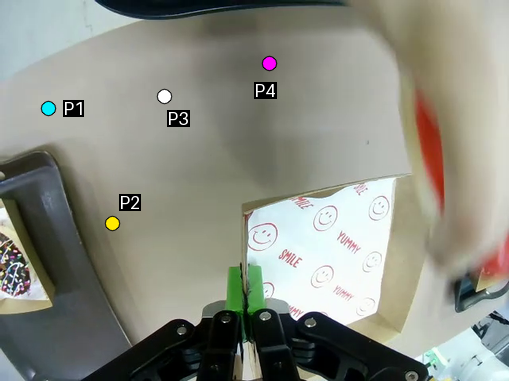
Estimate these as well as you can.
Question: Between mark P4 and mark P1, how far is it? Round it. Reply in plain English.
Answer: The distance separating mark P1 and mark P4 is roughly 25 cm.

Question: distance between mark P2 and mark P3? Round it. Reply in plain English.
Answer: The distance of mark P2 from mark P3 is about 15 cm.

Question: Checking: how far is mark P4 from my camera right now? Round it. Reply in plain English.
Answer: Mark P4 is at a depth of 28 cm.

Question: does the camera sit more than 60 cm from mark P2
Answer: no

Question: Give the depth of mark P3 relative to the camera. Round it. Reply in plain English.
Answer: The depth at mark P3 is 27 cm.

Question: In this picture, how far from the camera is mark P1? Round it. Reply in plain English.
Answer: The depth of mark P1 is 26 cm.

